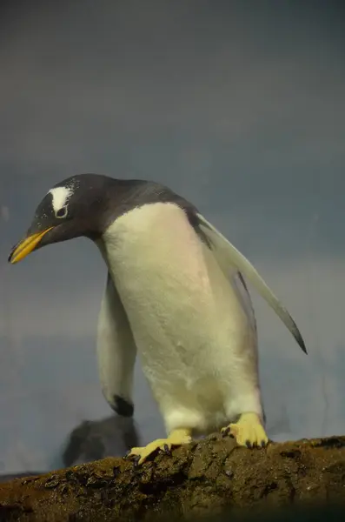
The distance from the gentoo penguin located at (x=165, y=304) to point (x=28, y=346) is 0.39 meters.
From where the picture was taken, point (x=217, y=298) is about 1.61 meters away.
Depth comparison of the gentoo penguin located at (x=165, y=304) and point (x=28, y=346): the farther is point (x=28, y=346).
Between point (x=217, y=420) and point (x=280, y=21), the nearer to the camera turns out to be point (x=217, y=420).
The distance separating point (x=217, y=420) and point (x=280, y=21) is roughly 0.82 meters.
